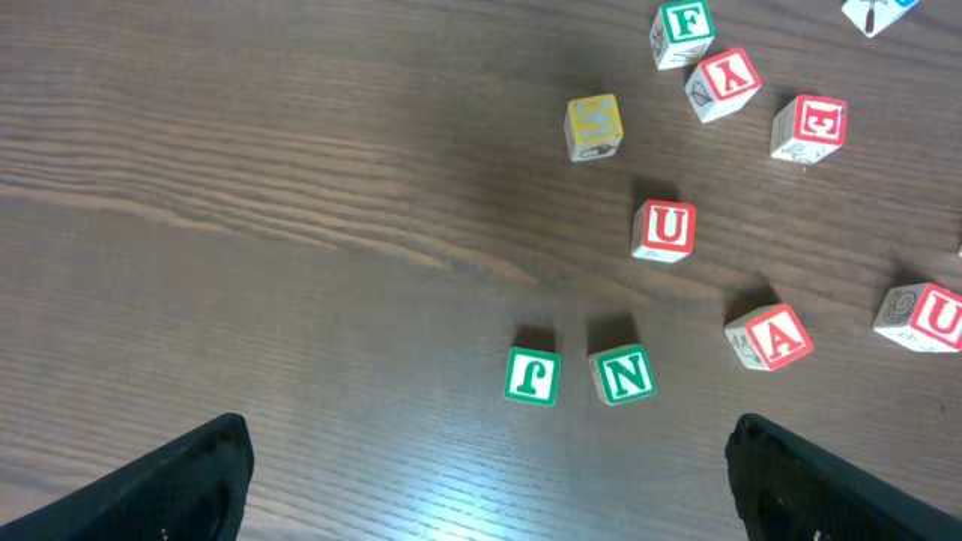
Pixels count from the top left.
**If this image were rotated a full 360 degrees, on which side of the block at pixel 683,27 would the green-edged cube at pixel 532,377 be, left or right?
[1] left
[2] right**
1

**Sliding a ruler held flat across the picture from its bottom edge upward, which of the block at pixel 683,27 or the yellow-faced cube at pixel 592,119 does the ruler reach first?
[1] the yellow-faced cube
[2] the block**
1

**Suppose a pointer is wrongly resting on the green-edged cube at pixel 532,377 instead of the block at pixel 683,27. To fix it, should it slide left or right in the picture?
[1] right
[2] left**
1

